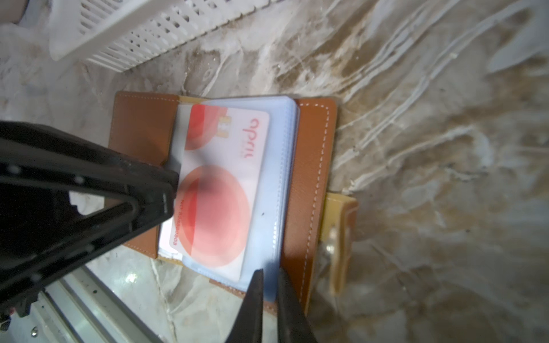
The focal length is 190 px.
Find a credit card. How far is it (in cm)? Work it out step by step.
Pixel: (222, 157)
Edges: (201, 265), (226, 107)
Size in pixels = √((226 − 201)² + (265 − 107)²) = 160 px
Actual size ≈ 8.4 cm
Distance = focal length × actual size / size in pixels = 190 × 8.4 / 160 = 10.0 cm
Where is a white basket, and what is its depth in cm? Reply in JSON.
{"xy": [113, 32], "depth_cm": 11.5}
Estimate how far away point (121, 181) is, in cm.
7.8
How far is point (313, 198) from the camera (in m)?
0.089
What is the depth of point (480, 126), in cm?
7.1
